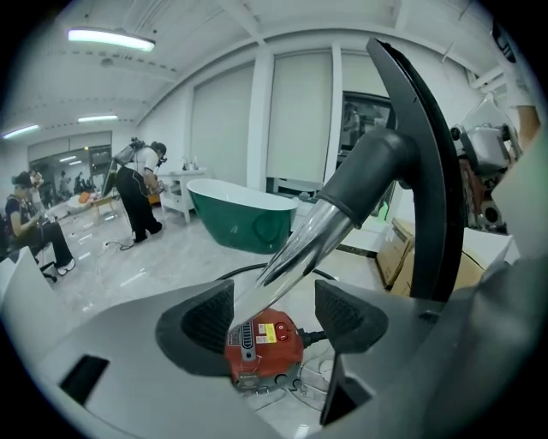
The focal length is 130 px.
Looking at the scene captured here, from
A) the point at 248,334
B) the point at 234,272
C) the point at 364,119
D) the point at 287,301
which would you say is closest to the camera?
the point at 248,334

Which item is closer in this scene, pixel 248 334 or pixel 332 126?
pixel 248 334

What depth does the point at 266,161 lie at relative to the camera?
1696 millimetres

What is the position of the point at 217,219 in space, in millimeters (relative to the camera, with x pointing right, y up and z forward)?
(-564, -14, 1189)

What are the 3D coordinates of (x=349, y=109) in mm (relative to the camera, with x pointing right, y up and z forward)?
(894, 1317, 1168)

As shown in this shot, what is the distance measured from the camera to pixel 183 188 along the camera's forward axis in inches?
65.84

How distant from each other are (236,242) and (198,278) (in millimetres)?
507

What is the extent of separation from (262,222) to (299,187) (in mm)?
1269

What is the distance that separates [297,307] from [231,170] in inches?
78.33

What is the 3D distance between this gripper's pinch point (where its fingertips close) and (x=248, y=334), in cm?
30.6

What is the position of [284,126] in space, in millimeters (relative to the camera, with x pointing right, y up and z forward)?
(110, 1168, 1455)

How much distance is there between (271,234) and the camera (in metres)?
1.23

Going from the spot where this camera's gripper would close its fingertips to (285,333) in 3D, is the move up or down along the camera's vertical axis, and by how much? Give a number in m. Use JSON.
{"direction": "down", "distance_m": 0.288}

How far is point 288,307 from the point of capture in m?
0.78

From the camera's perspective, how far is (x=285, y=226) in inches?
50.29

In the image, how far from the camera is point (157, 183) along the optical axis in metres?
1.28

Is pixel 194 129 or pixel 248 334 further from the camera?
pixel 194 129

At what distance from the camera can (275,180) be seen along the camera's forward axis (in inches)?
84.00

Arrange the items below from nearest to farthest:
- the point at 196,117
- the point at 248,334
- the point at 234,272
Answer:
the point at 248,334
the point at 234,272
the point at 196,117

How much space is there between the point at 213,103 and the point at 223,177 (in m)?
1.37

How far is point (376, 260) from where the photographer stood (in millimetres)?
1253

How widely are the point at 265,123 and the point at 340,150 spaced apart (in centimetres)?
99.8

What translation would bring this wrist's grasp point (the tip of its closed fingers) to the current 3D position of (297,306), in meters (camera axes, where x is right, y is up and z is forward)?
(0.140, -0.561, 0.674)

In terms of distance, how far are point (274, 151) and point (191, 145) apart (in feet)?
5.99

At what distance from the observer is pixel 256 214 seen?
1102 mm

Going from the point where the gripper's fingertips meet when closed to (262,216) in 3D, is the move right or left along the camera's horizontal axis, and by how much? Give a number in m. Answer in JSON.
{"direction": "left", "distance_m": 0.126}
